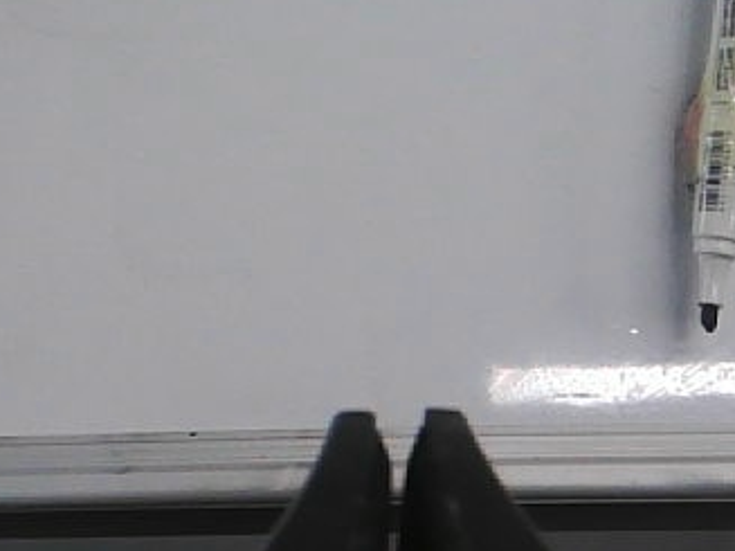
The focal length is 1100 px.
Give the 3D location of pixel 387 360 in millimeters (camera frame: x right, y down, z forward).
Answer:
(6, 25, 335)

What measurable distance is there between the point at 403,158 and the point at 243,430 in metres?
0.096

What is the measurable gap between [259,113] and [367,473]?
26.4 cm

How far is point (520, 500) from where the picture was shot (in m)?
0.323

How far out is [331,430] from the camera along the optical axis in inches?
4.24

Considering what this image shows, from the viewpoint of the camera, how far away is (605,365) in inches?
13.10

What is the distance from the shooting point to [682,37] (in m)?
0.349

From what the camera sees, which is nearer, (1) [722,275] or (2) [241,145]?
(1) [722,275]

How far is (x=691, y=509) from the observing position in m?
0.324

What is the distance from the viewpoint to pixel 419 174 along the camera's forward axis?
0.345m

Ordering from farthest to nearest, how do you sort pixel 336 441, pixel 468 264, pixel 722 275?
pixel 468 264
pixel 722 275
pixel 336 441

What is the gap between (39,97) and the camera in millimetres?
356

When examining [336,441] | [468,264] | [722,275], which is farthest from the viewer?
[468,264]

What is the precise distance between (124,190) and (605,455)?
6.56 inches

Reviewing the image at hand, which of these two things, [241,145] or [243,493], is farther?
[241,145]

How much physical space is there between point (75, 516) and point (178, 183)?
102 millimetres

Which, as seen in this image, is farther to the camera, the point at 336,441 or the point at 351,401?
the point at 351,401

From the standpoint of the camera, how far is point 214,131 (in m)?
0.351

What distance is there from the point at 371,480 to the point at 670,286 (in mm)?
255

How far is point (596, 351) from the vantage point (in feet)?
1.094

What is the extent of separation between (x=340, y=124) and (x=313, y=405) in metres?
0.088

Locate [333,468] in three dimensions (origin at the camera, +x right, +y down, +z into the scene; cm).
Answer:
(-0.3, 1.7, 10.0)

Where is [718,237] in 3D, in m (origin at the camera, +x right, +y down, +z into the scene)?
(0.099, -0.011, 0.312)
